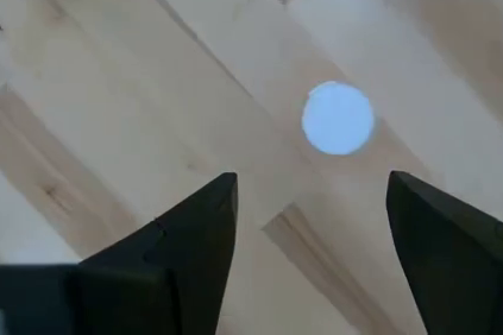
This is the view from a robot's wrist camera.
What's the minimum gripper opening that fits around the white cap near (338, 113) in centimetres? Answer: 2.6 cm
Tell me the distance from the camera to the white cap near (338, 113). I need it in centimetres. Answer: 14.4 cm
